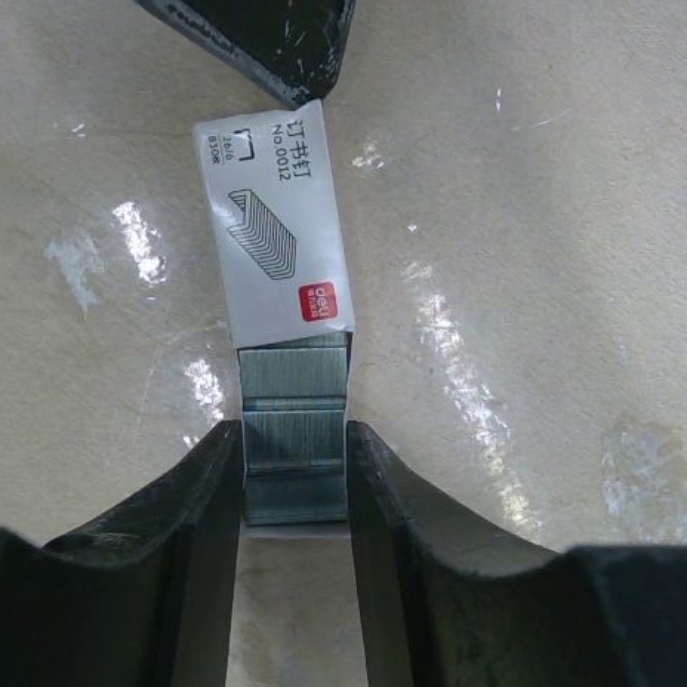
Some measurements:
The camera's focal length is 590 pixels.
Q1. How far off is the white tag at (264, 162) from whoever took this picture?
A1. 136 millimeters

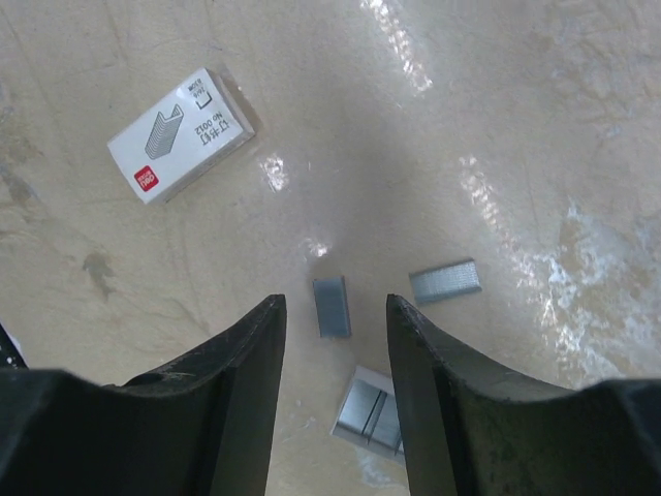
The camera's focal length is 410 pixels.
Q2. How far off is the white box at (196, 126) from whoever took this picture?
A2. 160 millimeters

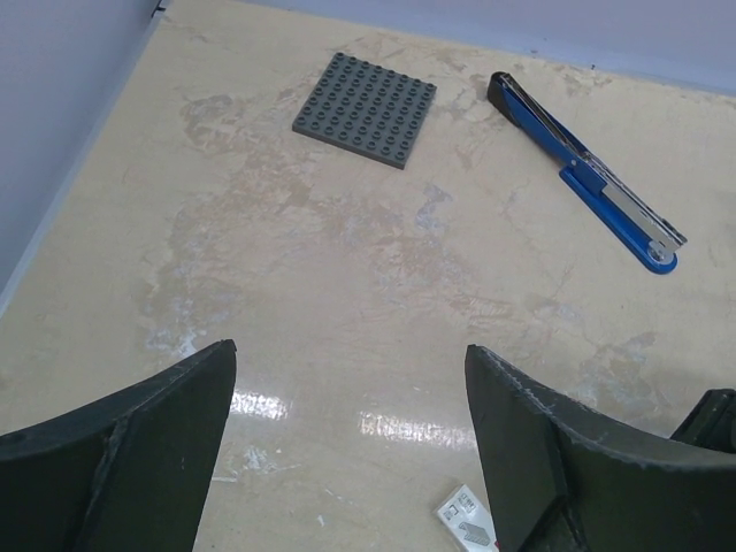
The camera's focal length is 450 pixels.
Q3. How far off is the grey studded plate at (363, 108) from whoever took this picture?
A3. 496 millimeters

